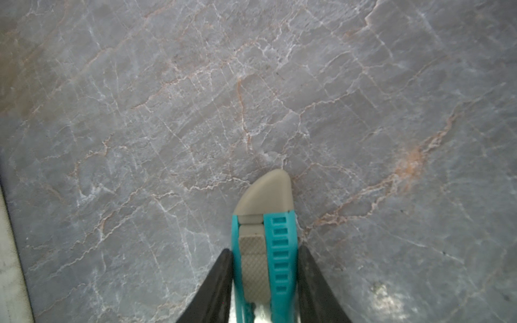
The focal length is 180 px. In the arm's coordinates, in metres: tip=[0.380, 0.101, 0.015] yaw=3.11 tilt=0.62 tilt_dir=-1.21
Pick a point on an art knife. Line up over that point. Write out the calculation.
Art knife: at (266, 223)
Spot straight below the gripper: (263, 260)
Gap right in the image ≈ 0.004 m
Gap up in the image ≈ 0.020 m
Image right, in the arm's axes = (cos(yaw), sin(yaw)) = (cos(3.11), sin(3.11)) = (-1.000, 0.032)
Image up, in the arm's axes = (-sin(yaw), cos(yaw)) = (-0.032, -1.000)
Move = gap right · image right + gap up · image up = 0.004 · (-1.000, 0.032) + 0.020 · (-0.032, -1.000) = (-0.005, -0.020) m
Goal = tip + move = (0.380, 0.101) + (-0.005, -0.020) = (0.375, 0.081) m
Distance to move = √((-0.005)² + (-0.020)²) = 0.021 m
Already lined up (within 0.02 m)? 0.021 ≥ 0.02, so no
